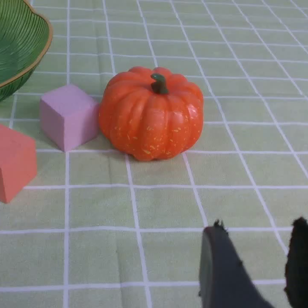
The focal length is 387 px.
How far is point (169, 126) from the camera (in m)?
0.282
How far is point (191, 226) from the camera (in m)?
0.268
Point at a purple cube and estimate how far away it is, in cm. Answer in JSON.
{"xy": [69, 115], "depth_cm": 29.0}
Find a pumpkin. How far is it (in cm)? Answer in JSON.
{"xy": [151, 113], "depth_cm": 27.7}
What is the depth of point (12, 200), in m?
0.273
